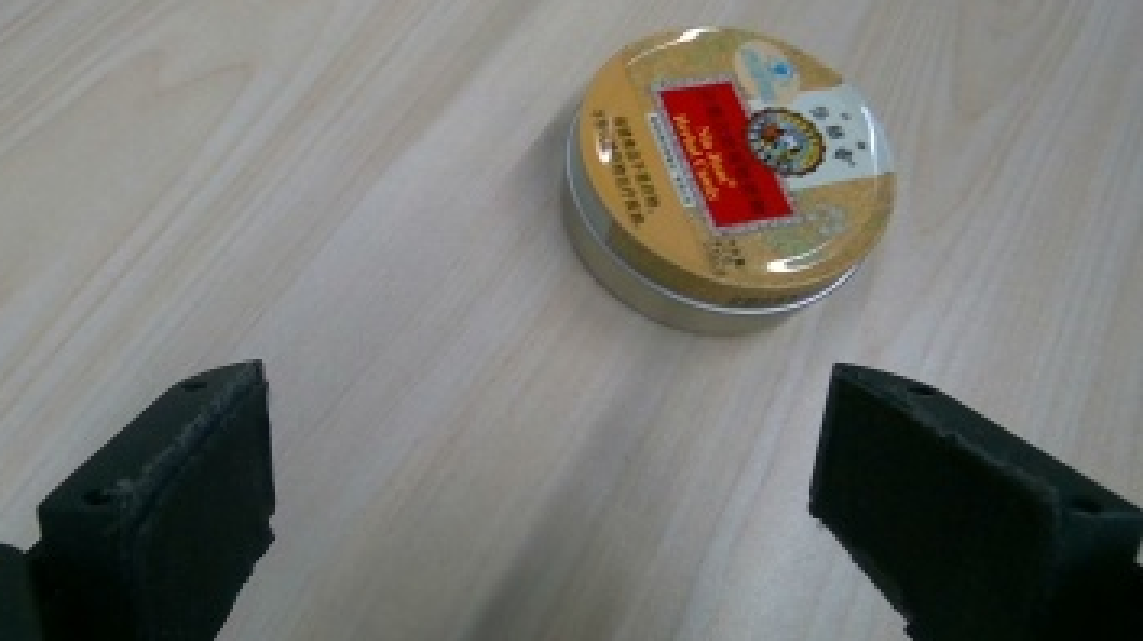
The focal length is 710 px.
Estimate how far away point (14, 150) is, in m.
0.165
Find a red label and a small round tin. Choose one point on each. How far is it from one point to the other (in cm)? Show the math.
Red label: at (704, 108), depth: about 15.5 cm
Small round tin: at (726, 144), depth: about 15.1 cm
Offset in the image plane: about 1.0 cm
Depth offset = 15.5 - 15.1 = 0.4 cm
Straight-line distance = sqrt(offset in the image plane^2 + depth offset^2) = sqrt(1.0^2 + 0.4^2) = 1.1 cm
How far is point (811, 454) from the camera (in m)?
0.152
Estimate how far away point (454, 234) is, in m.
0.165
